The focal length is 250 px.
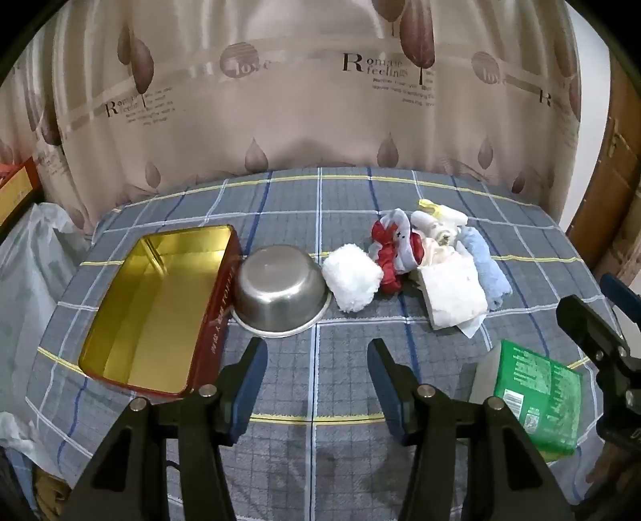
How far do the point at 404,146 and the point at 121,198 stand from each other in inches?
29.69

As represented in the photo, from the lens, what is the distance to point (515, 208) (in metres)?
0.447

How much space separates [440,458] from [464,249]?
0.977ft

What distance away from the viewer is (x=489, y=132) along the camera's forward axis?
40.3 cm

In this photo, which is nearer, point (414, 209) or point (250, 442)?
point (250, 442)

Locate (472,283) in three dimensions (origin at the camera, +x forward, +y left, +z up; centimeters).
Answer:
(23.5, -17.4, -0.7)

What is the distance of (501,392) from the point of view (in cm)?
14.1

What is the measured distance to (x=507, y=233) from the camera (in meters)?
0.380

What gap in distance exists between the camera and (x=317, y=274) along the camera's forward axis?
280mm

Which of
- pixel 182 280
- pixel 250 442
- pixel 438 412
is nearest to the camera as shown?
pixel 438 412

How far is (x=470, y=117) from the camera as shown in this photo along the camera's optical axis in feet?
1.268

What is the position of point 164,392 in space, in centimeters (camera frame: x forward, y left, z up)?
(16.6, 13.1, -10.0)

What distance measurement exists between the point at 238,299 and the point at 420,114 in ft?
1.540

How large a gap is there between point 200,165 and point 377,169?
0.397 metres

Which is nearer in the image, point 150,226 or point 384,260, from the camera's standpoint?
point 384,260

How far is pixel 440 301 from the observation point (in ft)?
0.788

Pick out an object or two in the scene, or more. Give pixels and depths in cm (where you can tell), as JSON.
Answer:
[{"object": "white bag", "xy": [28, 261]}, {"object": "green packet", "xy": [536, 397]}, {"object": "folded white cloth", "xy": [454, 297], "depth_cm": 23.6}, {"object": "patterned curtain", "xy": [301, 100], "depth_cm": 38.7}, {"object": "rolled light blue towel", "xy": [490, 273], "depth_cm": 24.8}, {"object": "upside-down steel bowl", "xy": [281, 293], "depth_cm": 25.4}]

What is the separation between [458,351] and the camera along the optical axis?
23.4cm
